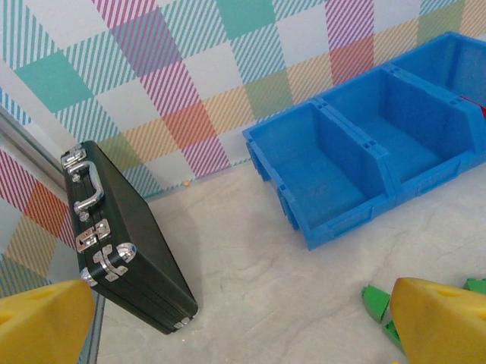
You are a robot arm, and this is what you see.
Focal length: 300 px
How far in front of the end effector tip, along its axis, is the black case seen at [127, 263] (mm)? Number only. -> 184
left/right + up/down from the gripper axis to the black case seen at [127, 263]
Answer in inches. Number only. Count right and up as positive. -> (-4.8, -5.8)
